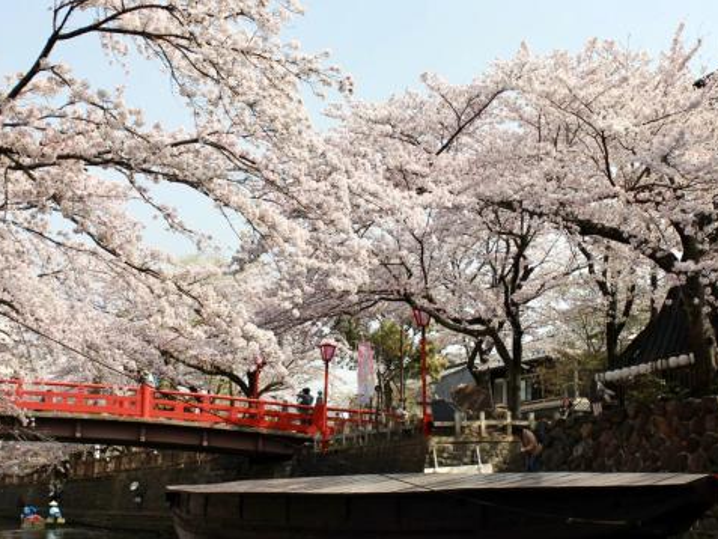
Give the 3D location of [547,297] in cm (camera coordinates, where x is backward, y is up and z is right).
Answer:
(-3576, -103, 700)

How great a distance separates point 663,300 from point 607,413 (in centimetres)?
652

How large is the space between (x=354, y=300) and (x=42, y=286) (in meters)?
16.4

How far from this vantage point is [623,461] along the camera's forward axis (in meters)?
21.6

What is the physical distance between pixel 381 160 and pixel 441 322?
4.89m

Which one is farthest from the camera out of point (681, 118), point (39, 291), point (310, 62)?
point (681, 118)

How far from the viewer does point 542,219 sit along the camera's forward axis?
23780mm

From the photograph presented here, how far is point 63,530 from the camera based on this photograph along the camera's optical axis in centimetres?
4569

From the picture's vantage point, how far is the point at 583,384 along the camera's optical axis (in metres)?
43.2

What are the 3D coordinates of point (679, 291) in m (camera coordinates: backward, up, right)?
(-21.89, -0.50, 7.36)

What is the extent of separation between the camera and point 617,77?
25705 mm

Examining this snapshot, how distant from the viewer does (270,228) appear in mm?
9802

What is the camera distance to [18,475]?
68.2 meters

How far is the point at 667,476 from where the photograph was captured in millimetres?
14056

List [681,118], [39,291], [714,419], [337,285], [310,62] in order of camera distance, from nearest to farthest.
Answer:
[310,62] → [39,291] → [337,285] → [714,419] → [681,118]

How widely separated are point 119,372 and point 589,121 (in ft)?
47.9

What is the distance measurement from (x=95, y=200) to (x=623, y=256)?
60.7 feet

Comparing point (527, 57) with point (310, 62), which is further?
point (527, 57)

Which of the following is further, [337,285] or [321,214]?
[337,285]

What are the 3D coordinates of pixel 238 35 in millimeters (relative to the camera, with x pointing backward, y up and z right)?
(-8681, 2068, -1056)

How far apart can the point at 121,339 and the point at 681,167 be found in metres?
12.5

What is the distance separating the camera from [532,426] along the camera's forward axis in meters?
26.3

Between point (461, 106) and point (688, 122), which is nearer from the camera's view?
point (688, 122)
